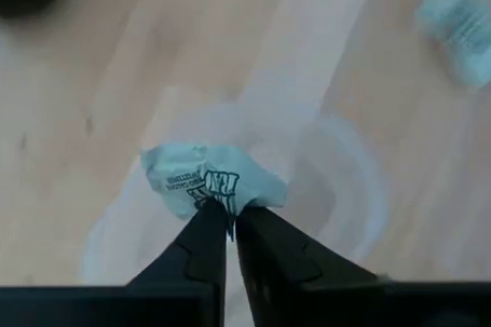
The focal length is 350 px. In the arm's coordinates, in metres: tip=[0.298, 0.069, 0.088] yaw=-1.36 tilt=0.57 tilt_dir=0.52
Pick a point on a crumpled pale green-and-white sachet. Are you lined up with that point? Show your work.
Crumpled pale green-and-white sachet: at (208, 181)
Spot straight below the gripper: (244, 209)
Offset right in the image ≈ -0.005 m
Offset up in the image ≈ 0.007 m
Image right, in the arm's axes = (cos(yaw), sin(yaw)) = (cos(-1.36), sin(-1.36)) = (0.209, -0.978)
Image up, in the arm's axes = (-sin(yaw), cos(yaw)) = (0.978, 0.209)
Move = offset right · image right + offset up · image up = -0.005 · (0.209, -0.978) + 0.007 · (0.978, 0.209) = (0.006, 0.006) m
Goal = tip + move = (0.298, 0.069) + (0.006, 0.006) = (0.304, 0.075) m
Length of the move = √(0.006² + 0.006²) = 0.008 m
Lined up (within 0.02 m)? 0.008 < 0.02, so yes
